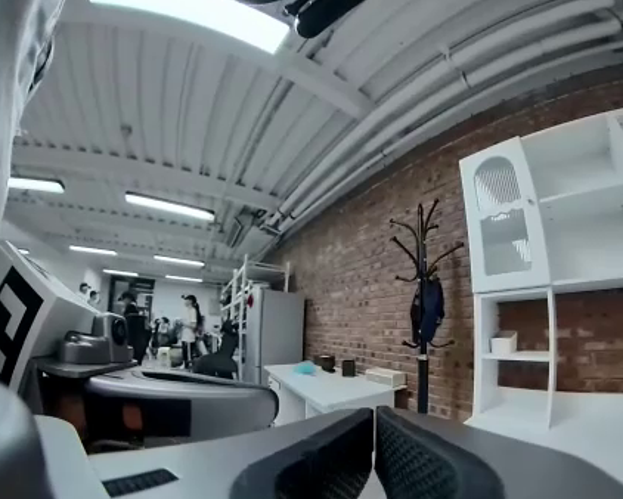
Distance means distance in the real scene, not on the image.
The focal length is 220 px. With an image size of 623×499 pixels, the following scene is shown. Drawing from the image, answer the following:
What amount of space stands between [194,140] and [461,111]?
264.2 centimetres

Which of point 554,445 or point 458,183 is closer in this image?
point 554,445

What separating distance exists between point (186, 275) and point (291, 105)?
4614 mm

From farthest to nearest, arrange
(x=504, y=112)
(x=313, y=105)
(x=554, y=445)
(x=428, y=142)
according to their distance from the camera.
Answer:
1. (x=313, y=105)
2. (x=428, y=142)
3. (x=504, y=112)
4. (x=554, y=445)

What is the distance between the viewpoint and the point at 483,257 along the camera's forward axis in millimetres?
720

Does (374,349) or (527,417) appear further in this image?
(374,349)

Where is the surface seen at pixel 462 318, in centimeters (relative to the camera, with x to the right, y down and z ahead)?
(82.9, 36.3, 100.2)

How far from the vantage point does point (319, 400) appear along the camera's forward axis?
996 millimetres

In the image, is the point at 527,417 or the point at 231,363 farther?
the point at 231,363

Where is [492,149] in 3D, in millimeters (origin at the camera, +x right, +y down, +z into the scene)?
(778, -502, 787)

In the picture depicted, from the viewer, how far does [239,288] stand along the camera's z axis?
384.6 cm

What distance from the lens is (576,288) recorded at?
454mm

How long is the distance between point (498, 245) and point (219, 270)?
5799 mm

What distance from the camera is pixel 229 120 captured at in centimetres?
221.2

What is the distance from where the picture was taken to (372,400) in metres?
1.053

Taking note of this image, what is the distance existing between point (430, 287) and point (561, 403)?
0.793m

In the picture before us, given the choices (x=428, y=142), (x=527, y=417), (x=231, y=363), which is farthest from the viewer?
(x=231, y=363)

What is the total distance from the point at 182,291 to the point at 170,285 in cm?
31.0

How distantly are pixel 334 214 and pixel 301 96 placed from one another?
4.181 feet

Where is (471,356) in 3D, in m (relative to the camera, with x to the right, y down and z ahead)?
(0.833, 0.553, 0.883)

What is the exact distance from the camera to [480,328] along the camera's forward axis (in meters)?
0.658

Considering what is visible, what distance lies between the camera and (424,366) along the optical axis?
821mm

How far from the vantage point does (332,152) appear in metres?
1.951
